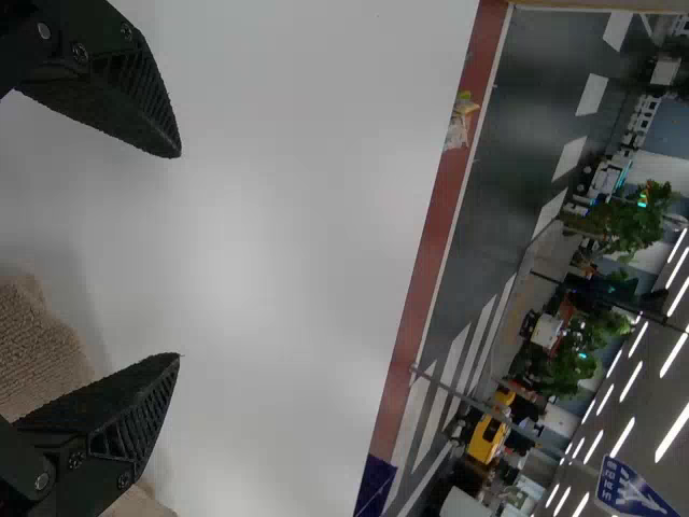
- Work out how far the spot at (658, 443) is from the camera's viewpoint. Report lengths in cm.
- ~595.7 cm
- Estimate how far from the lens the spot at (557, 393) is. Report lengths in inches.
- ~397.3 in
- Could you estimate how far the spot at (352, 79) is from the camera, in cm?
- ~34.3 cm
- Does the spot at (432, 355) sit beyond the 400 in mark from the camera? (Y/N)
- N
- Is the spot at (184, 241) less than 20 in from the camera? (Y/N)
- Y
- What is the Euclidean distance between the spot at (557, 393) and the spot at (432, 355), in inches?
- ~298.4 in
